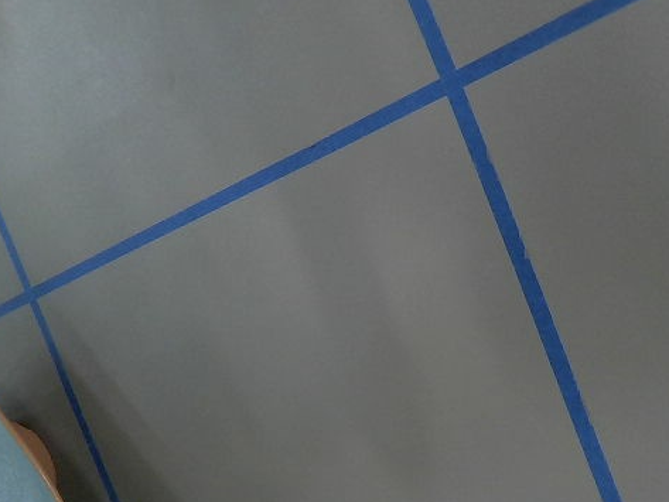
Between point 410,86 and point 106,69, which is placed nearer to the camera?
point 410,86

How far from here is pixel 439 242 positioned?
379mm

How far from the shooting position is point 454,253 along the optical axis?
376 millimetres

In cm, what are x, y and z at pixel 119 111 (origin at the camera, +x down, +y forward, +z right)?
(-10.0, 47.3, -15.4)

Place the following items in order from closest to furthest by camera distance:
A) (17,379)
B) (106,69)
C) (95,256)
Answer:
1. (106,69)
2. (95,256)
3. (17,379)

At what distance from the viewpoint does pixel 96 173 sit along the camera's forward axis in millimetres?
495

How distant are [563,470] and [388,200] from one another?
186 millimetres

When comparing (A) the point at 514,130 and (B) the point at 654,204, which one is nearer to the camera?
(B) the point at 654,204

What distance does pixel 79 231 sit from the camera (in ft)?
1.687

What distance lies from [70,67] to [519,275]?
356 millimetres

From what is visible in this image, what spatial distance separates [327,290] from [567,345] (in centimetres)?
15.0

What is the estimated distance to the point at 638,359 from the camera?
0.339 metres

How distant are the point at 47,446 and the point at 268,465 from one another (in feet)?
0.781

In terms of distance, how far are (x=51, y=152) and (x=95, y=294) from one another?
0.116 metres

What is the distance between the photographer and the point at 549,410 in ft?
1.202

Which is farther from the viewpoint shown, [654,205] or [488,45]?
[488,45]

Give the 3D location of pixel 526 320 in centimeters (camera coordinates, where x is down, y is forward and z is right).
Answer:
(3.9, 36.3, 10.8)

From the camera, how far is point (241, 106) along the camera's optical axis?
16.73 inches

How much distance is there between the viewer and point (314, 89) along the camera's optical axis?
39.9cm

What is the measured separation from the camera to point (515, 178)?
35.3cm

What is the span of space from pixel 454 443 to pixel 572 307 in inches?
4.48

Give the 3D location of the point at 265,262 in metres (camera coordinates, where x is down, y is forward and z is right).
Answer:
(0.008, 0.439, -0.046)

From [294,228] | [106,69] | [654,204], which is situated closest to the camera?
[654,204]
